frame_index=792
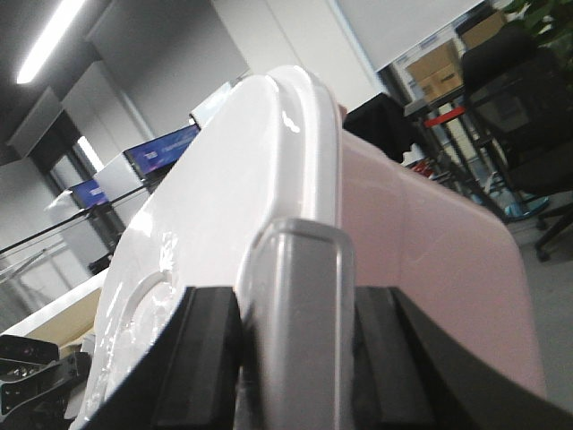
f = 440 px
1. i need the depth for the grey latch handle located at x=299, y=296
94 millimetres
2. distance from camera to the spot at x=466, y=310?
196 millimetres
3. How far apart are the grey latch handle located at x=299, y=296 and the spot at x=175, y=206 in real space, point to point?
151 millimetres
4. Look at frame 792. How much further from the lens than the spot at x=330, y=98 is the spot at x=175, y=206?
76 millimetres
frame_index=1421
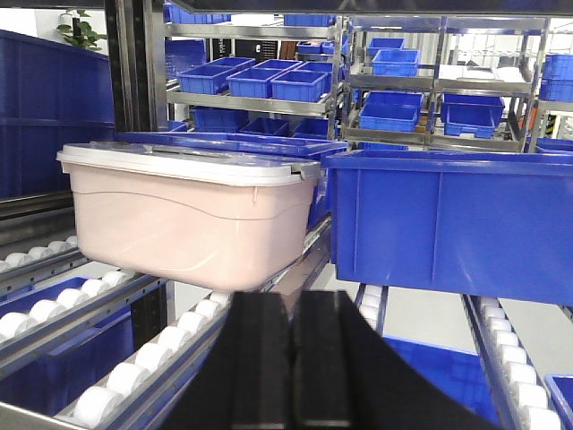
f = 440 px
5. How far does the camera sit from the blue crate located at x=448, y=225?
558 millimetres
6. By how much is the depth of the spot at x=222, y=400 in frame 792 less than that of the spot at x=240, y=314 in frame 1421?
28 millimetres
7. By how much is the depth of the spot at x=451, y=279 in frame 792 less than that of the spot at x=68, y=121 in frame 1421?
906 millimetres
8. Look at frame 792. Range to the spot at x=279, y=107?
159 millimetres
